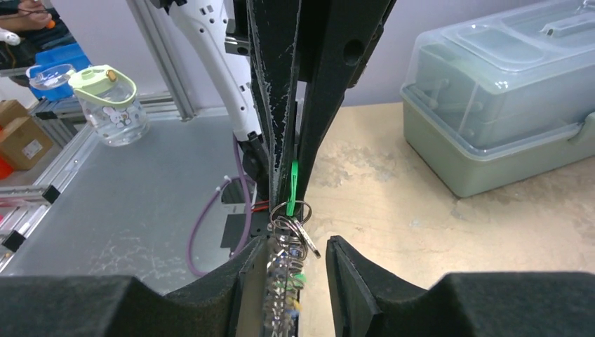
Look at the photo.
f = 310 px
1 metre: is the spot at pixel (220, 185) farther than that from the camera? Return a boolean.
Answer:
False
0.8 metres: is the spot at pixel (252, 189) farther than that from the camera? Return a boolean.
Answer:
False
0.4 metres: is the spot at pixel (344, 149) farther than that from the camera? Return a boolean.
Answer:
True
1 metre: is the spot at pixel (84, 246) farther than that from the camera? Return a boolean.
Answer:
False
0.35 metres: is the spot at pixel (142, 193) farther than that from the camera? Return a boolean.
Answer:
True
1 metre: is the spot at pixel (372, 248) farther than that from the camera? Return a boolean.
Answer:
False
